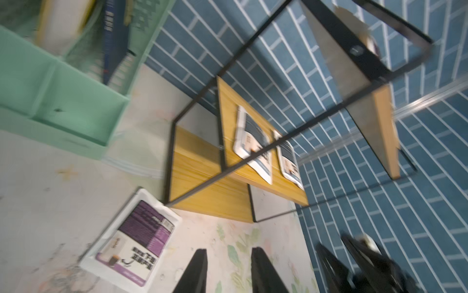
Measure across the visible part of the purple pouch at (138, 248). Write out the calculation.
Real size ≈ 10.5 cm
Edge pixels: (108, 224), (160, 265)
Size in pixels = sqrt((160 - 108)^2 + (265 - 224)^2) = 66 px
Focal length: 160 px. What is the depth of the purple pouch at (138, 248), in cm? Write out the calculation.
Depth = focal length * real size / size in pixels = 160 * 10.5 / 66 = 25.5 cm
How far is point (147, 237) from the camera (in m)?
0.28
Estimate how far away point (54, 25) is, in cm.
22.5
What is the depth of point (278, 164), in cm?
37.2
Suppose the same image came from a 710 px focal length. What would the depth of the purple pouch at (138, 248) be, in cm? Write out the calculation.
Depth = focal length * real size / size in pixels = 710 * 10.5 / 66 = 113.0 cm
